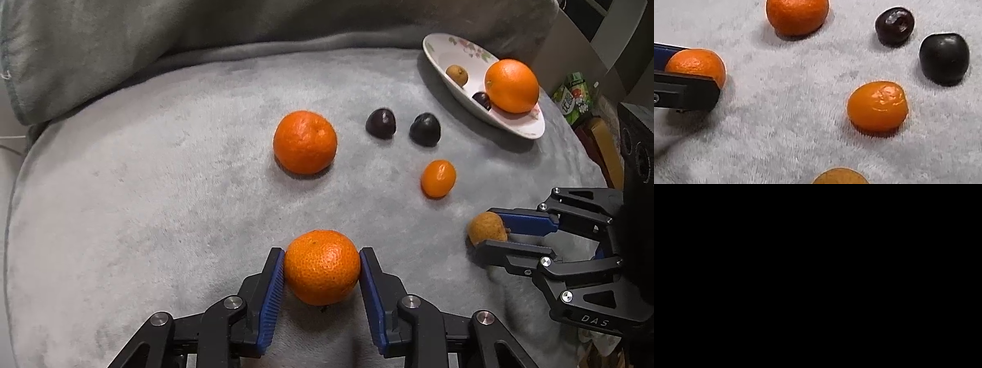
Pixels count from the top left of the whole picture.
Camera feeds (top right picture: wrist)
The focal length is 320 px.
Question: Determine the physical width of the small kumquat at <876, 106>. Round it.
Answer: roughly 3 centimeters

